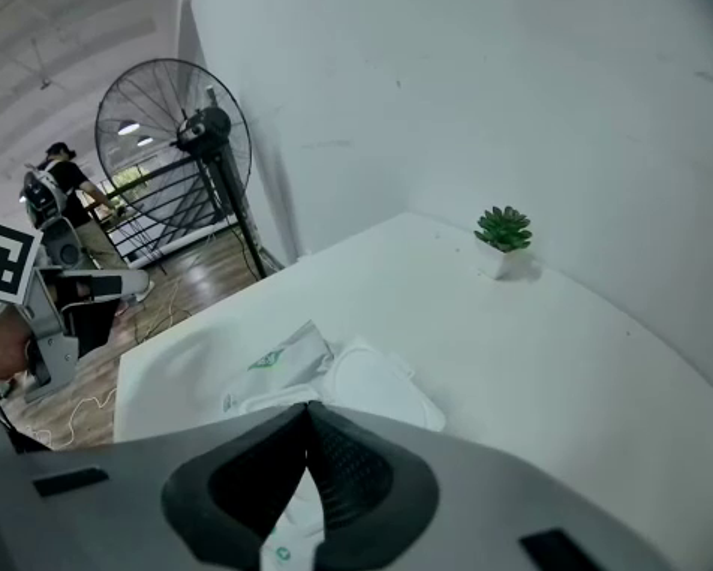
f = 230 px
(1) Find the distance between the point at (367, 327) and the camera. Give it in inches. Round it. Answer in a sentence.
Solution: Seen from the camera, the point at (367, 327) lies at a depth of 10 in.
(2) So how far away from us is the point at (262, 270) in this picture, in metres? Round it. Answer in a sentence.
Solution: The point at (262, 270) lies at roughly 1.10 m from the camera.
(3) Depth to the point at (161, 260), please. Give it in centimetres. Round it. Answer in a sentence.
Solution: The distance between the lens and the point at (161, 260) is 216 cm.
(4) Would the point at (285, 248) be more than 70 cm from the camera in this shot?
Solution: Yes.
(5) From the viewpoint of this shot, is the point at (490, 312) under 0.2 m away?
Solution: No.
